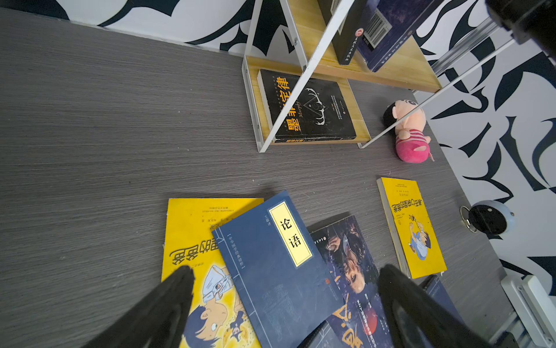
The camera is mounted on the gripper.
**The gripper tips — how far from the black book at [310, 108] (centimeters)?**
36.8 centimeters away.

